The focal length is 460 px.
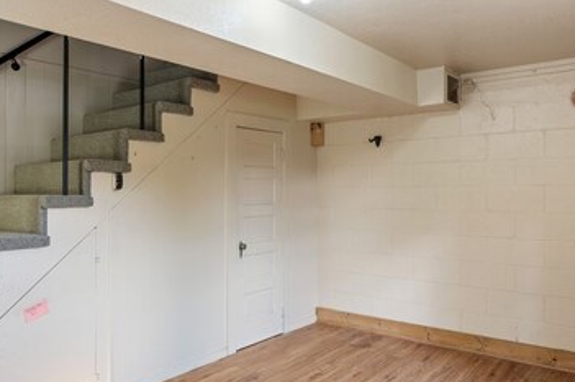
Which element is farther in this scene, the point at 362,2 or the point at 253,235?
the point at 253,235

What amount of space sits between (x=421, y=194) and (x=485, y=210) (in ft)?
1.90

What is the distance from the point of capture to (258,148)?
14.0ft

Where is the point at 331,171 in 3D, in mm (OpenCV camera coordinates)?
(468, -210, 4918)

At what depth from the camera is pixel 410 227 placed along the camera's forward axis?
4.38m

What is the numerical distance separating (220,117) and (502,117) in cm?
236

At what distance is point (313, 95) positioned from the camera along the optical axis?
3450mm

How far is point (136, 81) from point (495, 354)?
3.90 m

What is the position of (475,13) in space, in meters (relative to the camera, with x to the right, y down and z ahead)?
(1.07, -1.01, 2.63)

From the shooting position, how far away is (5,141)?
10.9ft

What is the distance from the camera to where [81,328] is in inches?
116

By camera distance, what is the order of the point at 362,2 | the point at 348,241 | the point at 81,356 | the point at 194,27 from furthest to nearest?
the point at 348,241, the point at 81,356, the point at 362,2, the point at 194,27

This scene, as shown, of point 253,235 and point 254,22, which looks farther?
point 253,235

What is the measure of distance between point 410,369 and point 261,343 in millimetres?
1350

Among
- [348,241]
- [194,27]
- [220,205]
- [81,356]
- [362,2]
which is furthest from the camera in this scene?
[348,241]

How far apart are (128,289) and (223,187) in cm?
115

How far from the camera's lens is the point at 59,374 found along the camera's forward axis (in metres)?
2.82

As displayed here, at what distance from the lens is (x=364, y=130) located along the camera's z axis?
468cm

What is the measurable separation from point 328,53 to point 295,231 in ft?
7.58

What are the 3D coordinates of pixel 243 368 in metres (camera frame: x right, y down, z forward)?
(-0.35, 1.40, 3.66)

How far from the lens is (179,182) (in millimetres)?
3547

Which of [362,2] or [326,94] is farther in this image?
[326,94]

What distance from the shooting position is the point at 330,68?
111 inches
